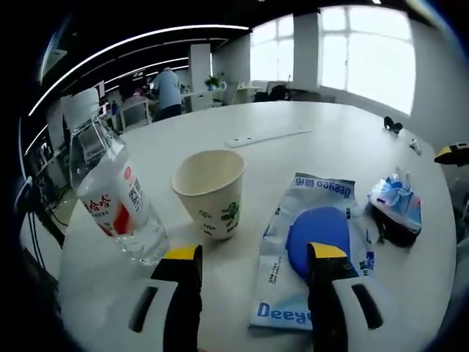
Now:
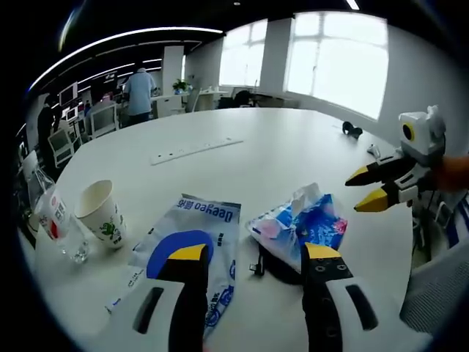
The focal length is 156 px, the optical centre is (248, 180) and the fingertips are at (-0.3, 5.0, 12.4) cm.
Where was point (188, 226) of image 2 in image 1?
[316, 204]
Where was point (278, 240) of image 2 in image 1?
[397, 207]
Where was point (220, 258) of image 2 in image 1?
[354, 230]
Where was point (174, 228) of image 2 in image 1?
[302, 206]
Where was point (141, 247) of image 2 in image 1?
[272, 231]
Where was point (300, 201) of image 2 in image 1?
[401, 175]
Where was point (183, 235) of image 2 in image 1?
[316, 212]
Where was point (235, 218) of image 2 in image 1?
[352, 194]
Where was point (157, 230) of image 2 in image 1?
[285, 210]
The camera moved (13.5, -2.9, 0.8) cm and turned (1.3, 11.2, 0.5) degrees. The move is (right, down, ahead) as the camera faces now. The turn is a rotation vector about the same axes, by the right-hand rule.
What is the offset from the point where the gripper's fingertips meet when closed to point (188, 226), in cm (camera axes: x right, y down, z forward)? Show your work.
Match in image 1: (316, 204)
Lens distortion: too large to triangulate
Depth ≈ 19.8 cm
Right of the camera ≈ -8.4 cm
Down from the camera ≈ 6.4 cm
Offset = (right, down, depth) - fingertips = (-8.4, 6.4, 19.8) - (-0.3, 5.0, 12.4) = (-8.1, 1.4, 7.4) cm
Between the fingers? no
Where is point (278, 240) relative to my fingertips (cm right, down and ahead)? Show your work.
Match in image 1: (397, 207)
Lens distortion: too large to triangulate
Depth ≈ 15.8 cm
Right of the camera ≈ 3.2 cm
Down from the camera ≈ 6.5 cm
Offset = (right, down, depth) - fingertips = (3.2, 6.5, 15.8) - (-0.3, 5.0, 12.4) = (3.5, 1.5, 3.4) cm
Between the fingers? no
